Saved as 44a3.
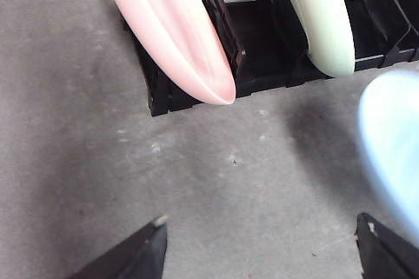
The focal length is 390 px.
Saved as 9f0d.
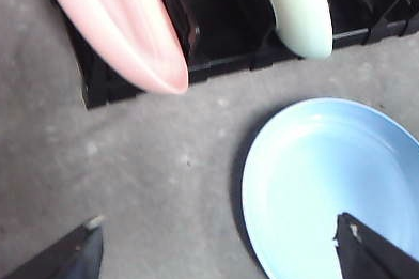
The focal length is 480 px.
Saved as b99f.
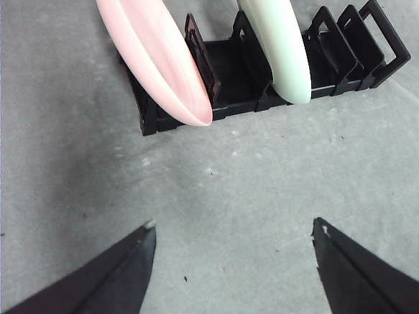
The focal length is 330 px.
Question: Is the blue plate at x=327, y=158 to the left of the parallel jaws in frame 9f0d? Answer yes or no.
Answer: no

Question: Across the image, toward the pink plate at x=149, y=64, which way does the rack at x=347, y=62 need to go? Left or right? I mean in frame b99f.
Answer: left

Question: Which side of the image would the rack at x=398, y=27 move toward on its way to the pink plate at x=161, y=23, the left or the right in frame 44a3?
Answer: left

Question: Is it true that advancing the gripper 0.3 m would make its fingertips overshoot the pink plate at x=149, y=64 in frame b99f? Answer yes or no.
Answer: yes

